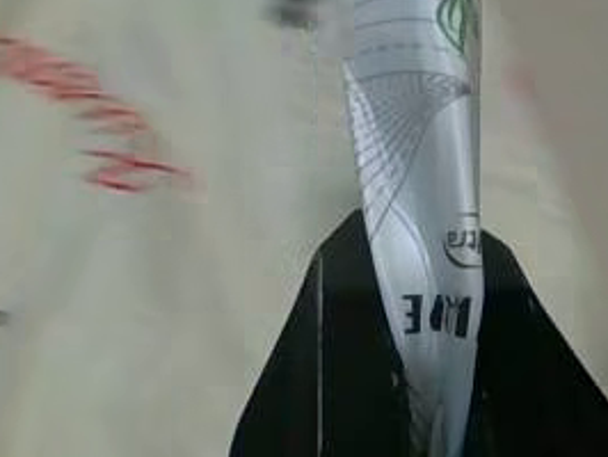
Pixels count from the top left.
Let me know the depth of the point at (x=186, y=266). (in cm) about 42.8 cm
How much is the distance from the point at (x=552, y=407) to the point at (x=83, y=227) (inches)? about 15.1 in
